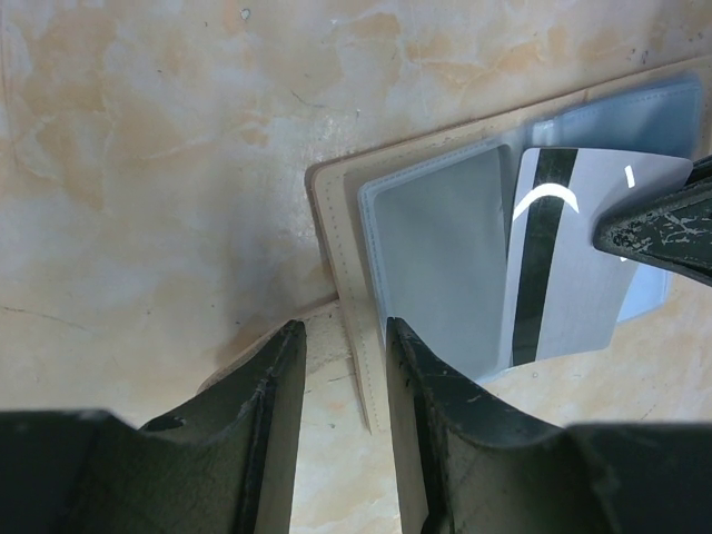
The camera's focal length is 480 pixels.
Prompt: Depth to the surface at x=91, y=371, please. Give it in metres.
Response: 0.130m

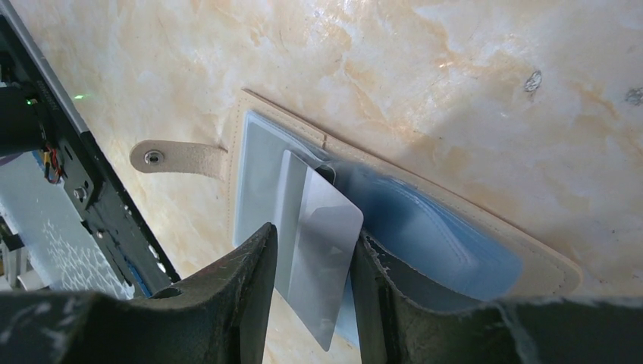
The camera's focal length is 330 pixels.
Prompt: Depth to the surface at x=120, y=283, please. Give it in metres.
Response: 0.372m

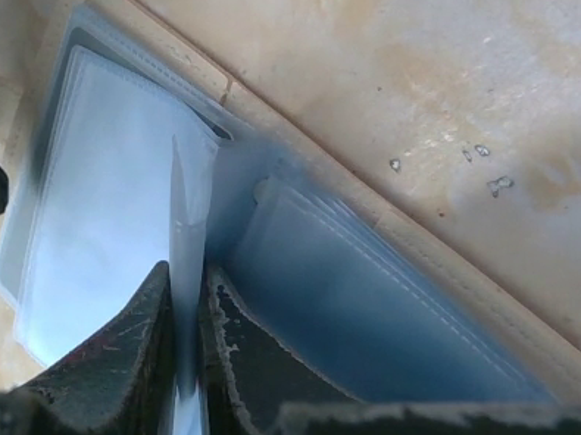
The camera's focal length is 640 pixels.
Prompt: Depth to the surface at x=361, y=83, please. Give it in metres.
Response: 0.124m

